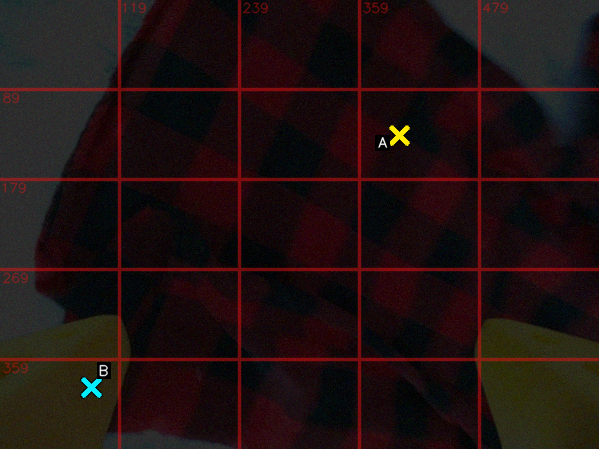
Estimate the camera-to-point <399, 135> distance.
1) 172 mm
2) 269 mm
2
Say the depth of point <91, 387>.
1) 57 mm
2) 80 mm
2
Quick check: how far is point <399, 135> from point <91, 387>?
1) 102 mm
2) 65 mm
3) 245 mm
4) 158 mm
3
